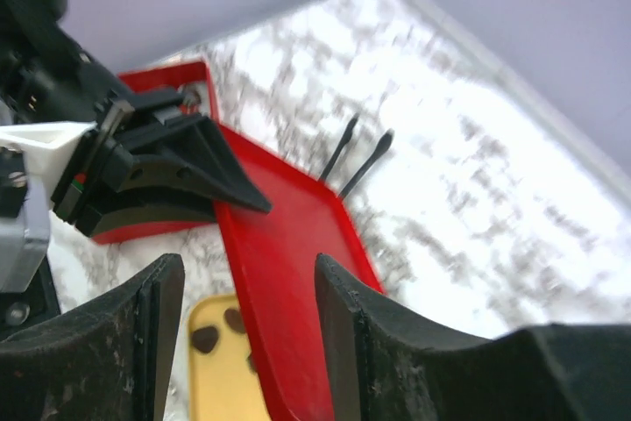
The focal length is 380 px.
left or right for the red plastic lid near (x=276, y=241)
Right
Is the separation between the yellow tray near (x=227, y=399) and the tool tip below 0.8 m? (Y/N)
Y
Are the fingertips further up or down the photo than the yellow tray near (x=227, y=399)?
Up
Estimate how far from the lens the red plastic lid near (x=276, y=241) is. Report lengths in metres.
0.27 m
